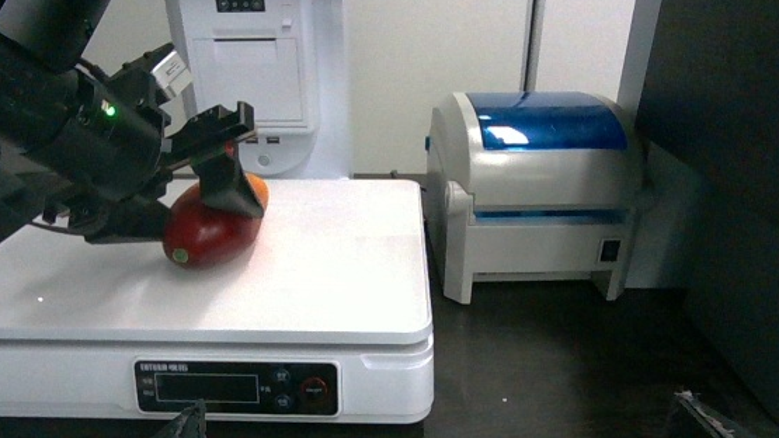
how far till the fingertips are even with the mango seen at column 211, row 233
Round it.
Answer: The mango seen at column 211, row 233: 25 cm.
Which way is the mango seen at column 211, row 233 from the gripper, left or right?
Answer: My answer: left.
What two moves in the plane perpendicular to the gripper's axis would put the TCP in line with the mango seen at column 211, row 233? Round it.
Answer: You'd move 12 cm left and 8 cm down.
